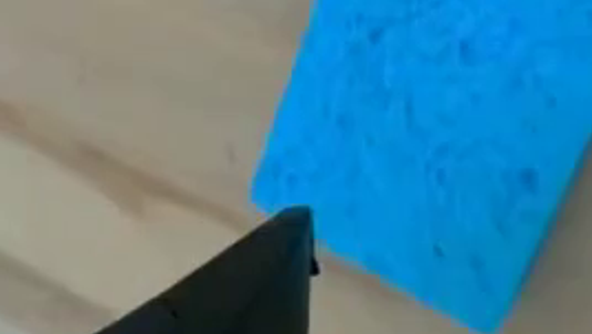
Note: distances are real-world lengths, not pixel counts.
pixel (67, 253) to pixel (449, 164) dist: 0.13 m
depth of pixel (235, 113): 0.18 m
pixel (449, 164) range from camera: 0.14 m
